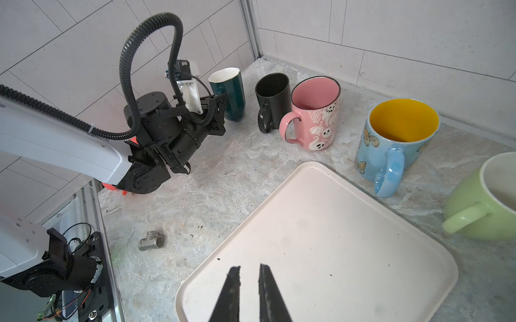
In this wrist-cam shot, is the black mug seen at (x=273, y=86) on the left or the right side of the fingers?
right
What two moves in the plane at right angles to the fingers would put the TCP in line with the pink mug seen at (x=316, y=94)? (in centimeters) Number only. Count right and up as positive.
(14.2, 5.7)
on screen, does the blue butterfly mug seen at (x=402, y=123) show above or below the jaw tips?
above
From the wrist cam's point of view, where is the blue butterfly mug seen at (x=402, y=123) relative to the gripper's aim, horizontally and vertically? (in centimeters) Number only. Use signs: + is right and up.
(25.1, 2.4)
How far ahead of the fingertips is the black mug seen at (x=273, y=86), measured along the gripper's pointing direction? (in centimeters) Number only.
43.5
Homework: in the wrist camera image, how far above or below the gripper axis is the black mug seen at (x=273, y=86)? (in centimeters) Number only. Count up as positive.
6.6
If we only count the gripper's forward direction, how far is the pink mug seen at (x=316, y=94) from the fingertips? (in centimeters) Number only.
33.4
